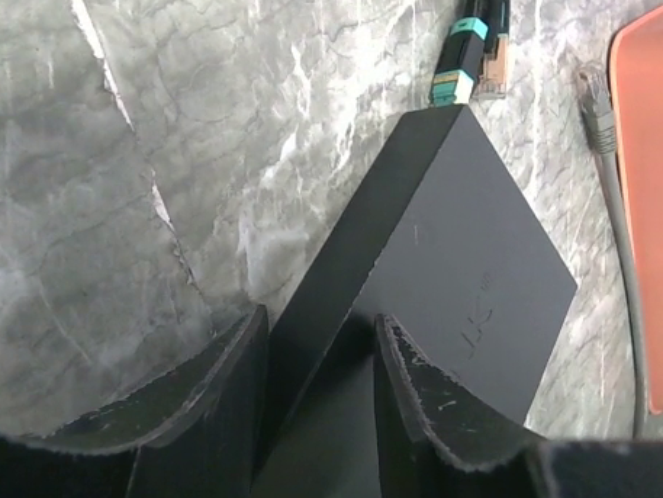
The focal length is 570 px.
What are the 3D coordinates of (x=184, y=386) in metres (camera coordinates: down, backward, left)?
(0.023, -0.094, 0.024)

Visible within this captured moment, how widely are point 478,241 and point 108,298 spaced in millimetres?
110

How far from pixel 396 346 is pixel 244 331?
3.4cm

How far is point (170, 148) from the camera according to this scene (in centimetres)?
13.8

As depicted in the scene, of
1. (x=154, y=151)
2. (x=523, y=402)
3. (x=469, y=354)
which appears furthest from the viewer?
(x=523, y=402)

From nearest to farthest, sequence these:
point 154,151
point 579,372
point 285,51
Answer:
1. point 154,151
2. point 285,51
3. point 579,372

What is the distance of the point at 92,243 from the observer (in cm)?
12.7

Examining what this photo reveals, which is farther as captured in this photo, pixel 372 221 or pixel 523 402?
pixel 523 402

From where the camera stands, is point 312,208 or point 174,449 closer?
point 174,449

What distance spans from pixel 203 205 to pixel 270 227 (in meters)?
0.021

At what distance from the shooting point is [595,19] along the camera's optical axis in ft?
0.907

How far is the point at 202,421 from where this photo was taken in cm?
8.3

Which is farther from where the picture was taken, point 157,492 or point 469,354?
point 469,354

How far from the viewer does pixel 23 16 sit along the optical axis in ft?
0.382

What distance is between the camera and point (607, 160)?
0.288m

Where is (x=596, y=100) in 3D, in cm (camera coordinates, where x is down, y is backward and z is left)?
(-7.2, -27.4, -12.9)

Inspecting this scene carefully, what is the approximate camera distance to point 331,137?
17.0 centimetres

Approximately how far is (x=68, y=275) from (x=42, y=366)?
0.020m

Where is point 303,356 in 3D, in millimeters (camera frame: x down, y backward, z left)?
(27, -143, 7)

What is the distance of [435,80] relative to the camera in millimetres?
196

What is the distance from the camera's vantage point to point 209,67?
0.144 metres

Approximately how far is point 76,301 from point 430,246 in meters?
0.094

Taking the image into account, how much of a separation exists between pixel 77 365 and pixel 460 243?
0.362ft
